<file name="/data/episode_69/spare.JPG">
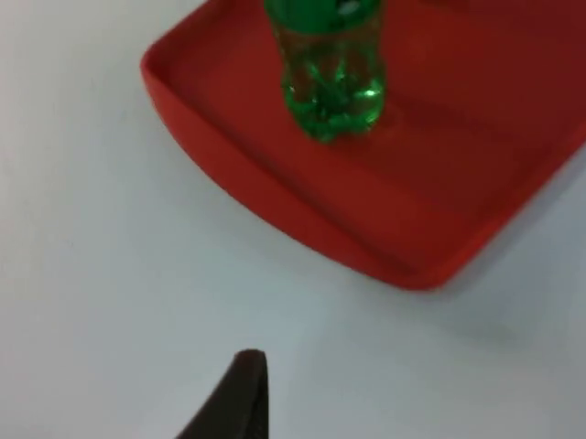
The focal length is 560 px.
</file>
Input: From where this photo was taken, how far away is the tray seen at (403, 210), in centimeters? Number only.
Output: 31.6
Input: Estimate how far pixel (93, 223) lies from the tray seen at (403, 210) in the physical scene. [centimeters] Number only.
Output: 18.9
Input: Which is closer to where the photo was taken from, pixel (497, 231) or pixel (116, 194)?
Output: pixel (497, 231)
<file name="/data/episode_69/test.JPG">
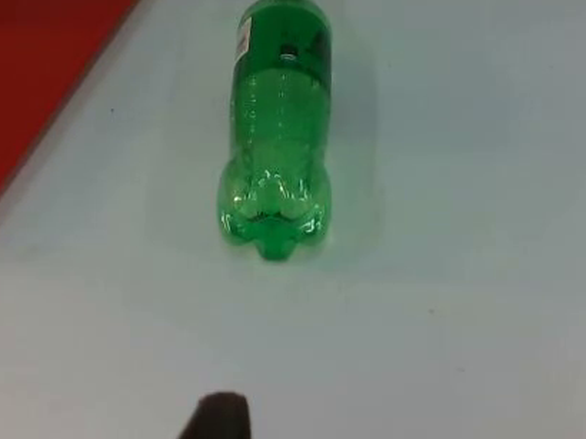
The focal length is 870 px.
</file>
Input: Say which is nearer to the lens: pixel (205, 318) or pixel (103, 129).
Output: pixel (205, 318)
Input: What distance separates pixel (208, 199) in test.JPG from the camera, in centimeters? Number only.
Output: 51.2
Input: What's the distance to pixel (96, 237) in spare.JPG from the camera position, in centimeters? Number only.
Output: 34.2
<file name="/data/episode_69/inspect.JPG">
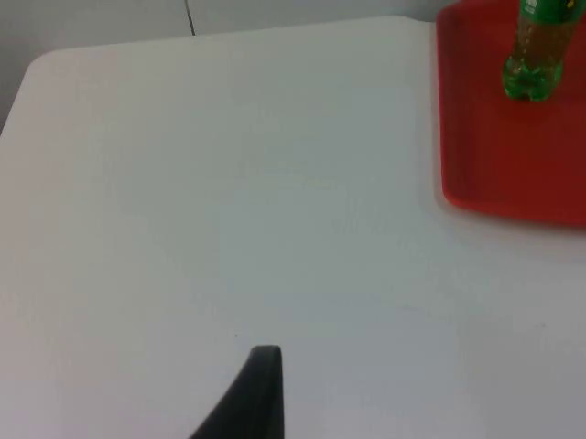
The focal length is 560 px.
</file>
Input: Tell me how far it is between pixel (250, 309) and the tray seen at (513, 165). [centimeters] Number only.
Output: 29.2
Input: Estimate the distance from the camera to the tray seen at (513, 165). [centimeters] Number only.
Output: 54.9
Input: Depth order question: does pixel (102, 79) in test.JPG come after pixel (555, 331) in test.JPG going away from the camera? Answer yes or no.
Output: Yes
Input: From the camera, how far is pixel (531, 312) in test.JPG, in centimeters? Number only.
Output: 46.1
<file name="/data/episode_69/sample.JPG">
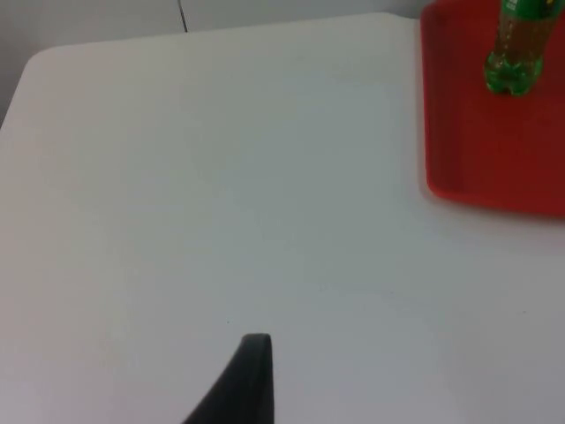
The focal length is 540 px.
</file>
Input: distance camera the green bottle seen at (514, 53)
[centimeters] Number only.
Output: 56.9
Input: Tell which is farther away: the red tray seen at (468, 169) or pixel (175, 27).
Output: pixel (175, 27)
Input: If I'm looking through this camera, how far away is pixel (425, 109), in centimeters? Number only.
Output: 58.5
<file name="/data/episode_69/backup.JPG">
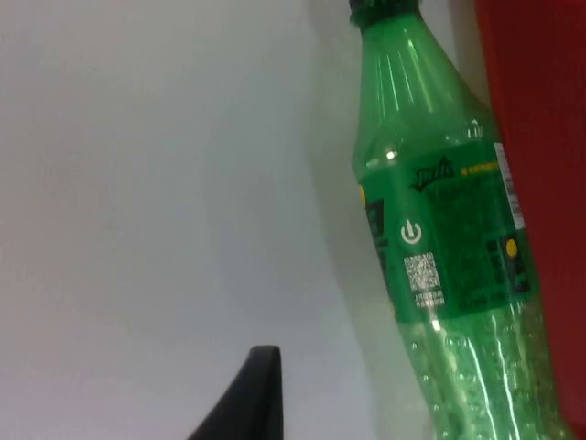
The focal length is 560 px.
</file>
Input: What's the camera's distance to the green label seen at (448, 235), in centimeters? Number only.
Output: 20.5
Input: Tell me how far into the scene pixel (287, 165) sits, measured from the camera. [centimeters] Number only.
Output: 25.9
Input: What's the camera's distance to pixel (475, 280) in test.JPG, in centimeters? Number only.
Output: 47.4
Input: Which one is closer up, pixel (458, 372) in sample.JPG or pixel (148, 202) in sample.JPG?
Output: pixel (458, 372) in sample.JPG
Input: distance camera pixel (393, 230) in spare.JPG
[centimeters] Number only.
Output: 31.2
